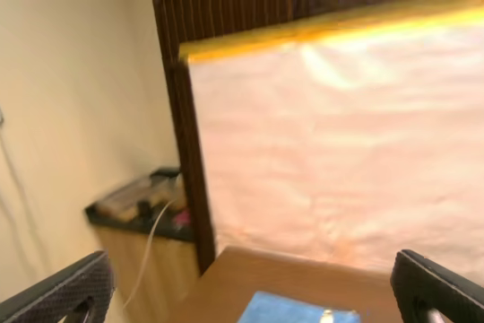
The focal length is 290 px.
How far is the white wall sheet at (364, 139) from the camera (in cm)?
82.3
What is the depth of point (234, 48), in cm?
82.3
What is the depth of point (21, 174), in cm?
124.4
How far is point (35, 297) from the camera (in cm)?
6.9
